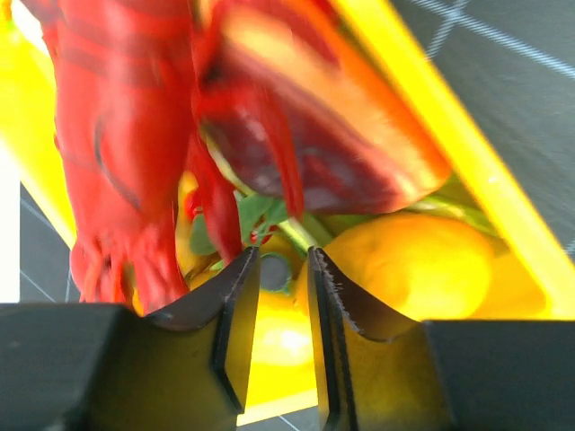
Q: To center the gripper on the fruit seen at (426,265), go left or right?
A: Right.
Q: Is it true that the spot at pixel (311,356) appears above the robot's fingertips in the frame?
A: No.
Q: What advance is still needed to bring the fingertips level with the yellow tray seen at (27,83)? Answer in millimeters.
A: 164 mm.
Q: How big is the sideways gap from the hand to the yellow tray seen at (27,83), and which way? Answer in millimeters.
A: 197 mm left.
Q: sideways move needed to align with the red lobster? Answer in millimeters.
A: 50 mm left.
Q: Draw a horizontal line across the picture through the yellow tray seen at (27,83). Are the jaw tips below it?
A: Yes.
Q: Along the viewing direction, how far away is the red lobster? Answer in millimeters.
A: 117 mm.
